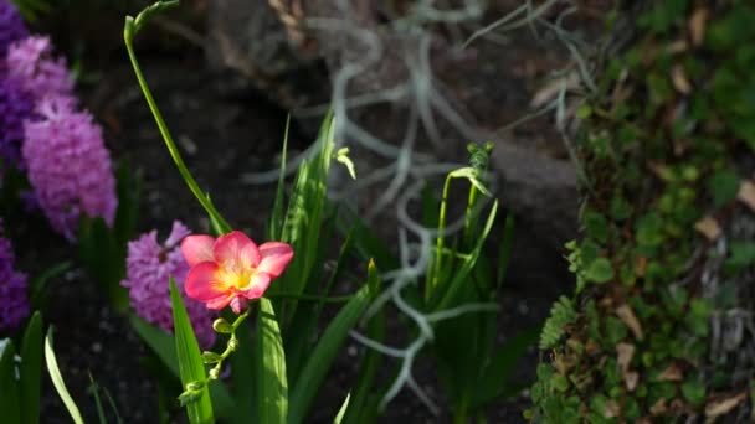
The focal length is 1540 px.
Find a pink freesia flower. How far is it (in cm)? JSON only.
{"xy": [231, 268], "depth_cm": 85.9}
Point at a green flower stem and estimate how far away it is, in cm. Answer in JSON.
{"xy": [440, 241], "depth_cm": 95.1}
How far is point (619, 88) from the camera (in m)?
0.745
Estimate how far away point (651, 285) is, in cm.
74.5
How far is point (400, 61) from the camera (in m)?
1.272
